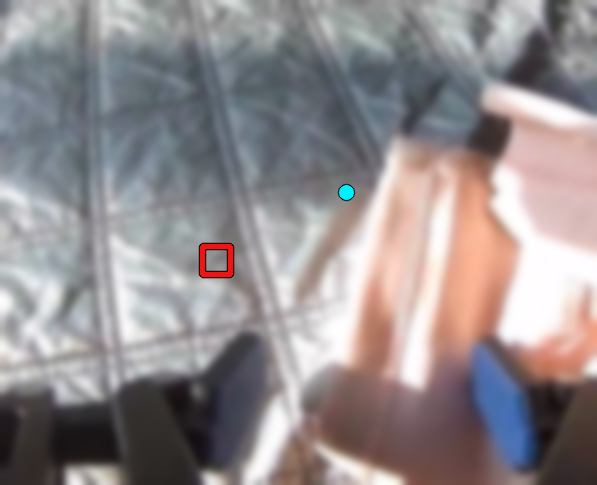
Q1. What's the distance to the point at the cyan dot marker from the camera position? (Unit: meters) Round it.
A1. 0.21

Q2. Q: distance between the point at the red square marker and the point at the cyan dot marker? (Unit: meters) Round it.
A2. 0.05

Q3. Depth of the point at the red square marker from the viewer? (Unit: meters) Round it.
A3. 0.20

